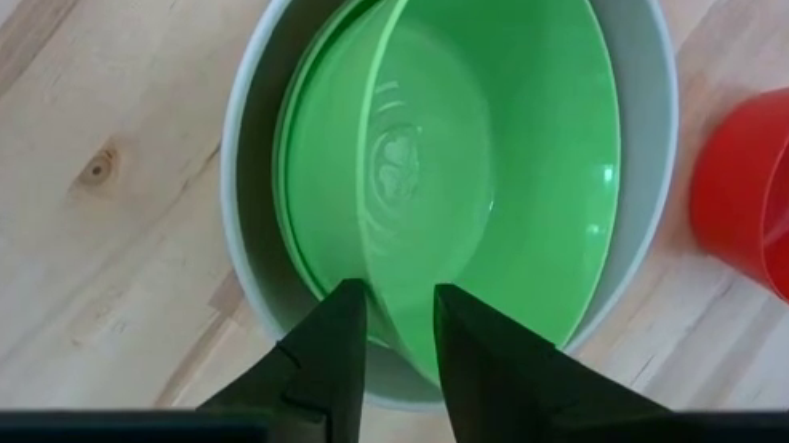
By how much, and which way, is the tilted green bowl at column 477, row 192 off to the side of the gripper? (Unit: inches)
right: 1.2 inches
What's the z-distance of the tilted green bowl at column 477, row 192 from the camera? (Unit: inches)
6.9 inches
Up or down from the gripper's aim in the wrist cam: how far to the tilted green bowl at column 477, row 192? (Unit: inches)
up: 0.1 inches
